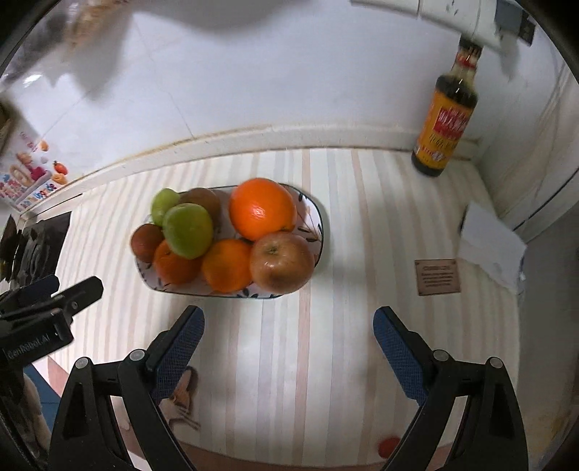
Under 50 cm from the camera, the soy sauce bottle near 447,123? yes
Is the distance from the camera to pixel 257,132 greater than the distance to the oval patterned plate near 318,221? yes
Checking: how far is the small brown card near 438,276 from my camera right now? 24.8 cm
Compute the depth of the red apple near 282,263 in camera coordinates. 19.2 cm
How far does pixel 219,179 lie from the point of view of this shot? 34.8 cm
